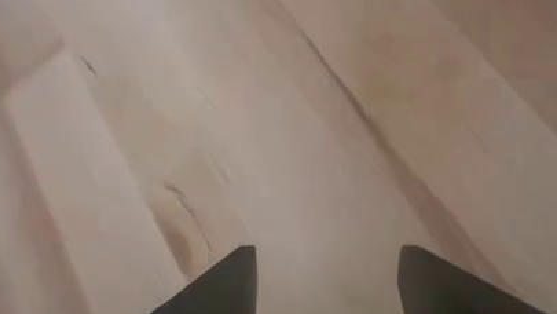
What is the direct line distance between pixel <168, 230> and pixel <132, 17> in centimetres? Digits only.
10.3
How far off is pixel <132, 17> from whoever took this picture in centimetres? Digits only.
21.4
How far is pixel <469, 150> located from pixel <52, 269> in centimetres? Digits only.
17.4
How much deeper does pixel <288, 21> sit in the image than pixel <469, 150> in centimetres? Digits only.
3.4
